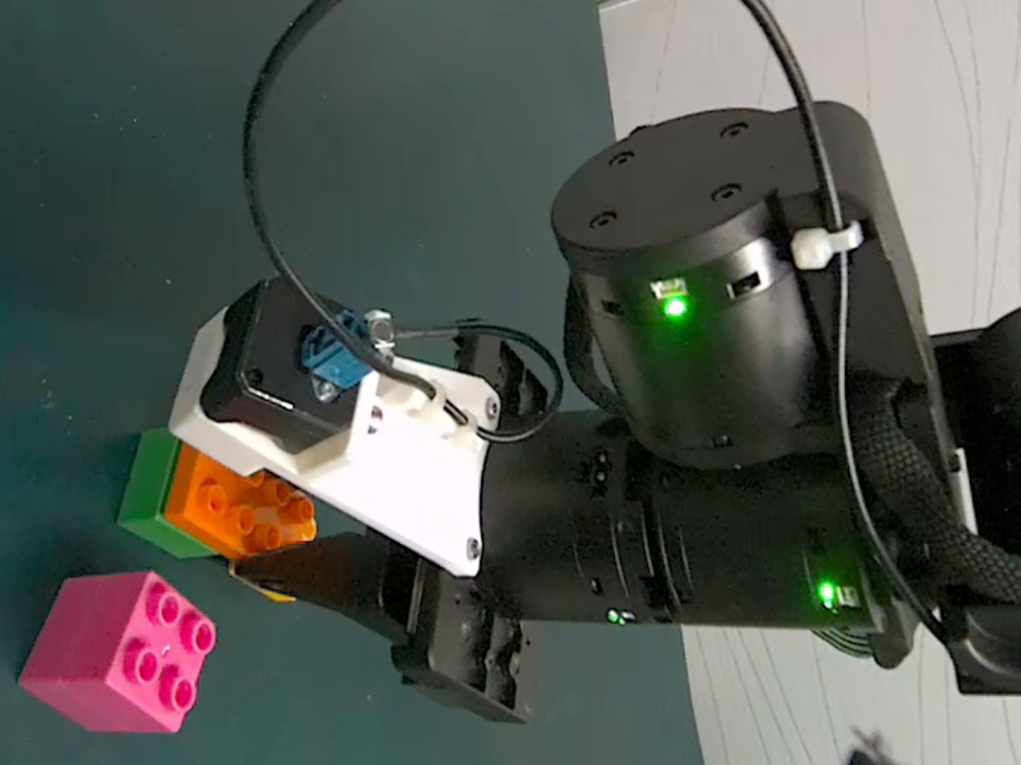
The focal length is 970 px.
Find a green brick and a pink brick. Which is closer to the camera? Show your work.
Green brick: pixel (155, 497), depth ~ 31.3 cm
Pink brick: pixel (126, 641), depth ~ 26.6 cm
Compare the depths: 26.6 < 31.3
Closer to the camera: pink brick
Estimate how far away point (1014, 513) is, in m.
0.203
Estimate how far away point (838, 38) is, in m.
0.841
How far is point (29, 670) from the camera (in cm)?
27.5
